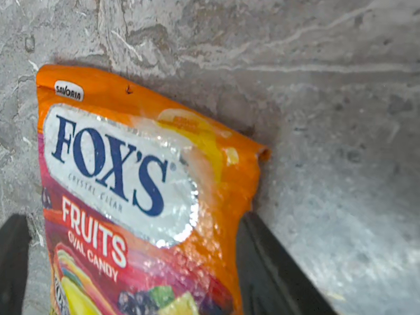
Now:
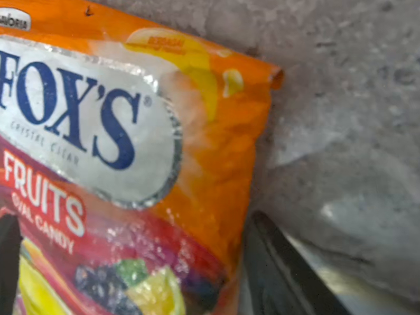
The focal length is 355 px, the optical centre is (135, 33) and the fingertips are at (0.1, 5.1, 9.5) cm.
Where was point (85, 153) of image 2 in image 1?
[127, 202]
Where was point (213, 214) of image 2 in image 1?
[222, 253]
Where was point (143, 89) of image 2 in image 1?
[170, 157]
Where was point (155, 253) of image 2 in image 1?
[179, 281]
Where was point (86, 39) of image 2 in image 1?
[128, 114]
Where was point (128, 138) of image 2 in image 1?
[159, 193]
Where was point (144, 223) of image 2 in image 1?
[171, 258]
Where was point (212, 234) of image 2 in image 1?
[221, 269]
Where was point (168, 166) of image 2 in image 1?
[189, 216]
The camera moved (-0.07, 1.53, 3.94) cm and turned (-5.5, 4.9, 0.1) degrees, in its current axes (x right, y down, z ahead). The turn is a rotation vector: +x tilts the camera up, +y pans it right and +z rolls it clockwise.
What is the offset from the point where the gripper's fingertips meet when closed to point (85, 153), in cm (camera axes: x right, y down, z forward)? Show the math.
In image 1: (127, 202)
Lens distortion: small
Corrected for the turn = (127, 202) rotated by (5.5, -4.9, -0.1) degrees = (98, 163)
Shift in x = 98 − 85 = 13 px
Pixels from centre = 98 − 135 = -37 px
Depth = (focal length × move right − pixels from centre × move ahead) / shift = (355 × (-0.07) − (-37) × 3.94) / 13 = (-24.85 − (-145.78)) / 13 = 120.93 / 13 = 9.3 cm
Right of the camera = (x − centre x) × depth / focal length = (85 − 135) × 9.3 / 355 = -1.3 cm
Down from the camera = (y − centre y) × depth / focal length = (153 − 33) × 9.3 / 355 = 3.1 cm
From the fingertips = (right, down, depth) − fingertips = (-1.3, 3.1, 9.3) − (0.1, 5.1, 9.5) = (-1.4, -2.0, -0.2) cm
Is that point where the fingertips would close? no
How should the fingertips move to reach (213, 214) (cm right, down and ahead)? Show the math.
In image 1: (222, 253)
Lens distortion: small
Corrected for the turn = (222, 253) rotated by (5.5, -4.9, -0.1) degrees = (187, 205)
Shift in x = 187 − 213 = -26 px
Pixels from centre = 187 − 135 = 52 px
Depth = (focal length × move right − pixels from centre × move ahead) / shift = (355 × (-0.07) − 52 × 3.94) / (-26) = (-24.85 − 204.88) / (-26) = -229.73 / (-26) = 8.8 cm
Right of the camera ≈ 2.0 cm
Down from the camera ≈ 4.2 cm
From the fingertips = (right, down, depth) − fingertips = (2.0, 4.2, 8.8) − (0.1, 5.1, 9.5) = (1.9, -0.9, -0.7) cm
Is that point where the fingertips would close? maybe
